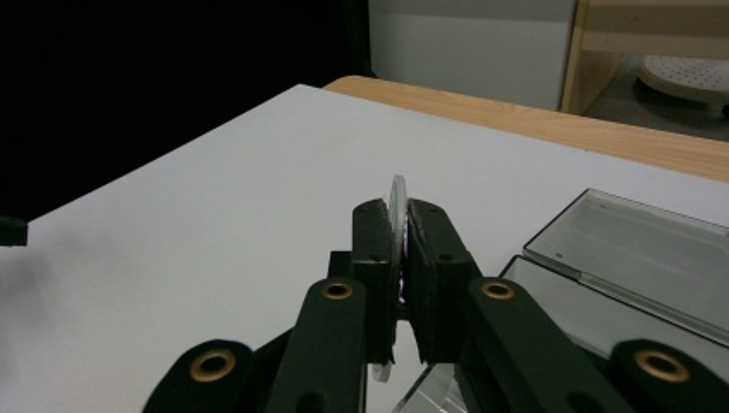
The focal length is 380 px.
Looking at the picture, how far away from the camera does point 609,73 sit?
1544 millimetres

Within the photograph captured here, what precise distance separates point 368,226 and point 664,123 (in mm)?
1646

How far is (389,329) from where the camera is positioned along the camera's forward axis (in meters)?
0.079

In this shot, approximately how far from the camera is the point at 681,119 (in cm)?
130.7

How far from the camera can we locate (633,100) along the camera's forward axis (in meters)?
1.459

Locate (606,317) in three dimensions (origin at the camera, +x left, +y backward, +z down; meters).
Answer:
(-0.114, -0.175, 0.053)

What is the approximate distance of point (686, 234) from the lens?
236 millimetres

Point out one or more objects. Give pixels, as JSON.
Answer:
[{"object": "clear disc", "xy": [396, 195]}]

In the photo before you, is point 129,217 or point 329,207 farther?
point 129,217

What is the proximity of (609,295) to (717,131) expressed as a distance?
1.519 meters

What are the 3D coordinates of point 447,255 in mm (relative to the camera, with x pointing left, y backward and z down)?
(-17, -77, 10)

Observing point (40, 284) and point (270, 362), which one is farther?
point (40, 284)

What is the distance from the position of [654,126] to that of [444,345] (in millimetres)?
1619

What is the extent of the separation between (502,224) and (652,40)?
1228 millimetres

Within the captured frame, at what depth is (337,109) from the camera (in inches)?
18.66

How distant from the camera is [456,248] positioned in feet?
0.263

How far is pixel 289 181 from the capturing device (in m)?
0.364

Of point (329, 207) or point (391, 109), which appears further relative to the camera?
point (391, 109)
